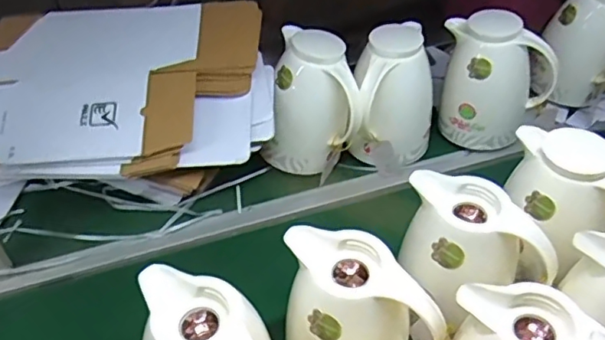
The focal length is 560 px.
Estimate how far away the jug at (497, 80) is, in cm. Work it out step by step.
Edges: (495, 9), (495, 150)
True size ≈ 25.5 cm
Size in pixels = 150 - 9 = 141 px
Depth = focal length * true size / size in pixels = 560 * 25.5 / 141 = 101.3 cm
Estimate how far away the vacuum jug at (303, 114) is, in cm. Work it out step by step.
Edges: (326, 31), (301, 175)
True size ≈ 24.5 cm
Size in pixels = sqrt((326 - 301)^2 + (175 - 31)^2) = 146 px
Depth = focal length * true size / size in pixels = 560 * 24.5 / 146 = 94.0 cm
